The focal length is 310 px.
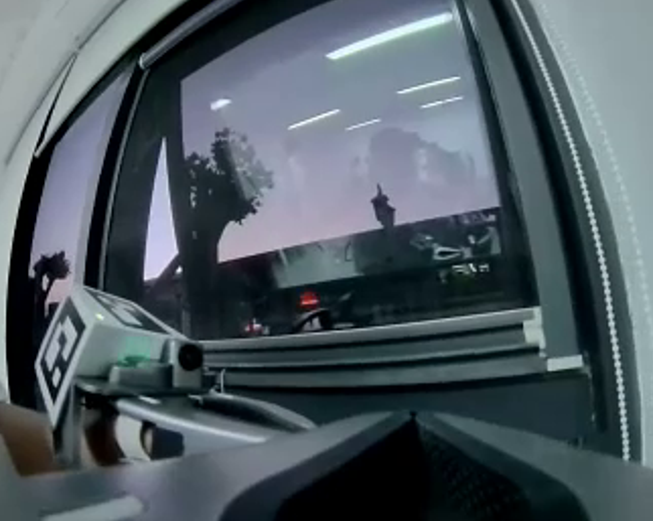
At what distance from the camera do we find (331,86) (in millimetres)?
453

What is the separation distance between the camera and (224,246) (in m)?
0.498

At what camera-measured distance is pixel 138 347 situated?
178mm

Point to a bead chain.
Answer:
[607,258]

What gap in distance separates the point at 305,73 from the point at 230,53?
9.77 inches

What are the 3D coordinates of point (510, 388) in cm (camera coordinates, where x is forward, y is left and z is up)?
(24.1, -16.8, -12.4)

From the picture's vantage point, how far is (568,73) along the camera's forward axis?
20.8 centimetres

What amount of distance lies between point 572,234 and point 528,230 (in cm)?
4.2

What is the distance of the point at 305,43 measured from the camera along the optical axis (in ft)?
1.654

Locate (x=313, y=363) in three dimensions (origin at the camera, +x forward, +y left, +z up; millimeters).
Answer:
(342, 18, -116)

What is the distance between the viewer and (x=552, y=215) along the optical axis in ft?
0.759

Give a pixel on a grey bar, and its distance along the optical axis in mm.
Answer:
(370, 335), 321 mm

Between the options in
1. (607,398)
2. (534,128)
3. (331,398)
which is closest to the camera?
(607,398)

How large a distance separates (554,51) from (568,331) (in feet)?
0.952

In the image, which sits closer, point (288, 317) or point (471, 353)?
point (471, 353)

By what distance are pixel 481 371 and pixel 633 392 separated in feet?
0.440

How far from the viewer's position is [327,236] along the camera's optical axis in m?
0.402

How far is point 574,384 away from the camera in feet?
0.690

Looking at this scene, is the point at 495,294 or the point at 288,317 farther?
the point at 288,317
